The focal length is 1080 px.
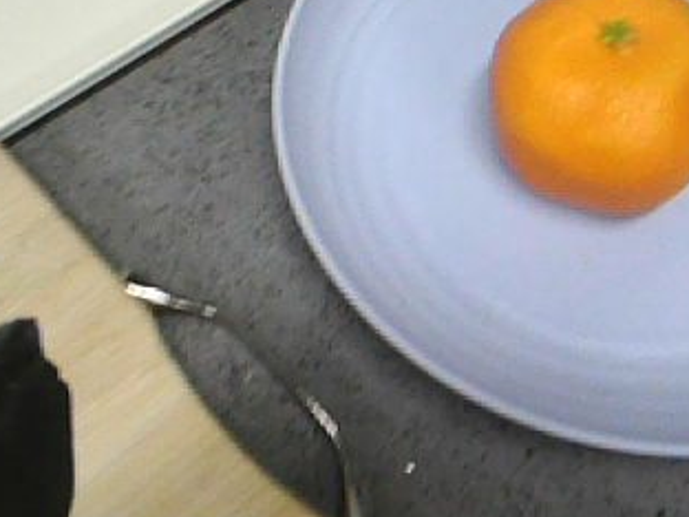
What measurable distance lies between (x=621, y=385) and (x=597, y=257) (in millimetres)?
42

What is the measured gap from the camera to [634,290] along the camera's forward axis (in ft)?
1.08

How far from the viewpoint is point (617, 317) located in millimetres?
328

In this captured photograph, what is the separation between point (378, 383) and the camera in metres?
0.32

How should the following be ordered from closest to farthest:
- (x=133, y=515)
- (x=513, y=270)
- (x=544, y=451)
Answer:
(x=133, y=515)
(x=544, y=451)
(x=513, y=270)

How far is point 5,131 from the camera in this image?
343 millimetres

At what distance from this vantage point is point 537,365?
31.9cm

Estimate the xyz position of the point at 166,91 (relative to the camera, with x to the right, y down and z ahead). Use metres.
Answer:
(-0.059, -0.056, 0.364)

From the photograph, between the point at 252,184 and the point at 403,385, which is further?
the point at 252,184

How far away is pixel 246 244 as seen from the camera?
1.118 ft

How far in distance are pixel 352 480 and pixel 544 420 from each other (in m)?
0.06

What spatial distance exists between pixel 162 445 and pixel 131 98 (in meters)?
0.12

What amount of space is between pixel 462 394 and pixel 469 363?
0.01m

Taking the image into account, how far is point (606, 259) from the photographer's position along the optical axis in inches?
13.21

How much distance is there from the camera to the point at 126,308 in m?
0.31

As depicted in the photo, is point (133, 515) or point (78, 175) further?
point (78, 175)

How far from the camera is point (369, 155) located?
1.132 ft

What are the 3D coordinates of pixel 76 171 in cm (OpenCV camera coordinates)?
(-8.5, -2.8, 35.1)

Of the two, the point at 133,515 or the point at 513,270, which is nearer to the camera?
the point at 133,515

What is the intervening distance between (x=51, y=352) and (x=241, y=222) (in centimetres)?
7.0

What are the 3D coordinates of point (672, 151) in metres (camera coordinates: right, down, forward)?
(0.092, -0.030, 0.299)

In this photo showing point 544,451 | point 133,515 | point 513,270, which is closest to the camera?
point 133,515

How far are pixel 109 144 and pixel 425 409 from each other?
13.3cm
